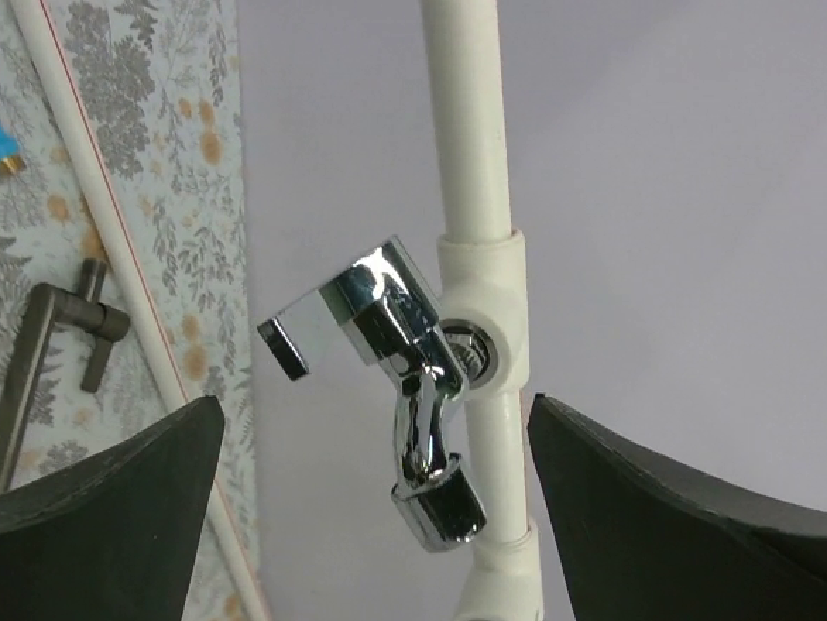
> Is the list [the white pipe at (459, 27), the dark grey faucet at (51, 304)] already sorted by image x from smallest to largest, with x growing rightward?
no
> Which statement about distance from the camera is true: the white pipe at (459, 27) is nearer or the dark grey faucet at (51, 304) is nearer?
the white pipe is nearer
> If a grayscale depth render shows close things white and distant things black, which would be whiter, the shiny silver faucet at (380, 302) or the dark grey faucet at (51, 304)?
the shiny silver faucet
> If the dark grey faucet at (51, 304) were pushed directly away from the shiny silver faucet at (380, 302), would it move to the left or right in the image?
left
